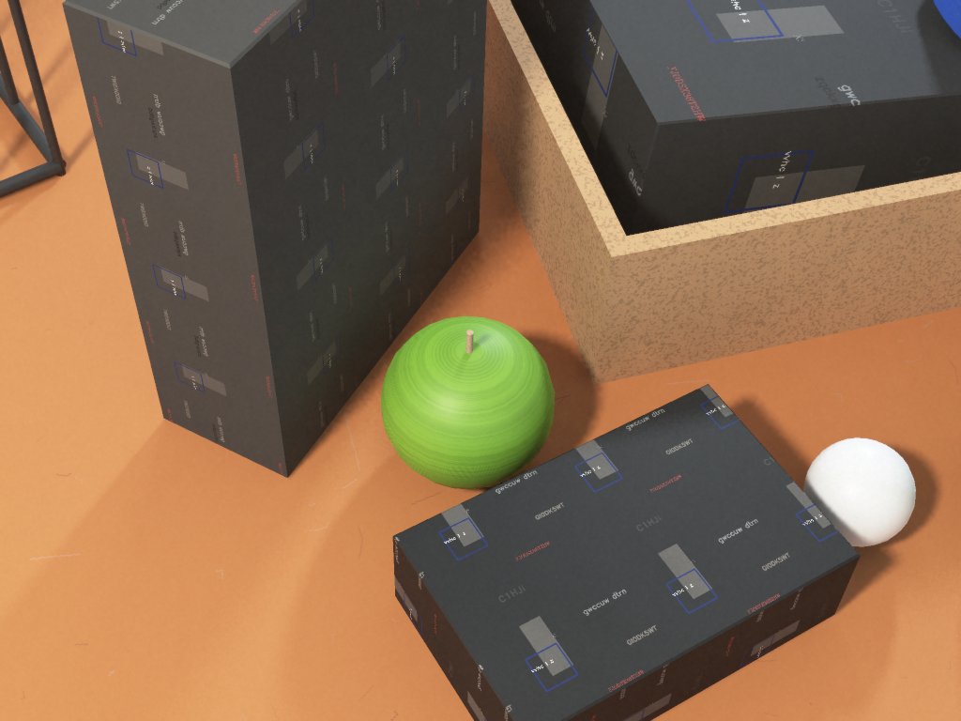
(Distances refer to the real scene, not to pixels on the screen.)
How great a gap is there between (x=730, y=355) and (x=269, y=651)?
226mm

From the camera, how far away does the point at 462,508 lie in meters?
0.482

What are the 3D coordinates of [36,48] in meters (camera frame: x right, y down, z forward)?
(-0.222, -0.156, 0.701)

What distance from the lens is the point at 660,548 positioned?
47.3 centimetres

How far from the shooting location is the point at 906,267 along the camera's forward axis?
22.46 inches

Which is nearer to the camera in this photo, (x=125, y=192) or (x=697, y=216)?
(x=125, y=192)

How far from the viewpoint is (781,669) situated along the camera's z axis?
0.492 metres

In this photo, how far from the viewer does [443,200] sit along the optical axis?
22.47 inches

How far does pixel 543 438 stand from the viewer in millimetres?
517

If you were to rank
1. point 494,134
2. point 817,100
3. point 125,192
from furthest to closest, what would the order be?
point 494,134 → point 817,100 → point 125,192

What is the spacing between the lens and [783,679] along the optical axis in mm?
489

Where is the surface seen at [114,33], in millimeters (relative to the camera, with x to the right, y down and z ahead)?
(-105, -94, 400)

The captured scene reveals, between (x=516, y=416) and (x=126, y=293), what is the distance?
0.646ft

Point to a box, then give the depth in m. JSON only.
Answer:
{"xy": [622, 571], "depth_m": 0.467}

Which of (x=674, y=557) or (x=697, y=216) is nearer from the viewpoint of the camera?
(x=674, y=557)

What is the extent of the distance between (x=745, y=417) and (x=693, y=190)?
9.9 centimetres

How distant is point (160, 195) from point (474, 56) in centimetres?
15.2

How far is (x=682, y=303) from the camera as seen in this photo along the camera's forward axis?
1.795ft
